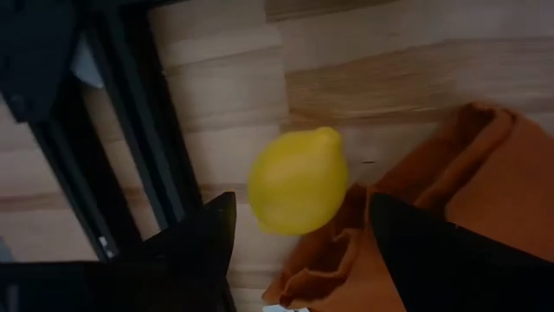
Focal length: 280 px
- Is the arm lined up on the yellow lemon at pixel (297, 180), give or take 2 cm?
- Yes.
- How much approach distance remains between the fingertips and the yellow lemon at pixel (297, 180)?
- 8 mm.
